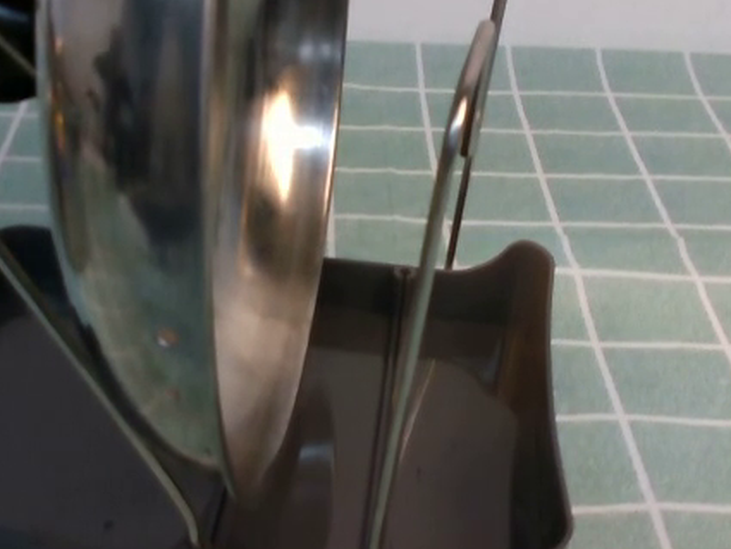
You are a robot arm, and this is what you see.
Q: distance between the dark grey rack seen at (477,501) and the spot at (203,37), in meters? 0.233 meters
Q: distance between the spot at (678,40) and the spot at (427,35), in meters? 0.168 meters
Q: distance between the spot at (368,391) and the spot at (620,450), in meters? 0.101 meters
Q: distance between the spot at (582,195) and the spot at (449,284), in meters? 0.145 meters
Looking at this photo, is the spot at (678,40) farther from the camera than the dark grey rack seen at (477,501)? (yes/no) yes
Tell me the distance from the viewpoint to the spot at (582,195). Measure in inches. 22.0 inches
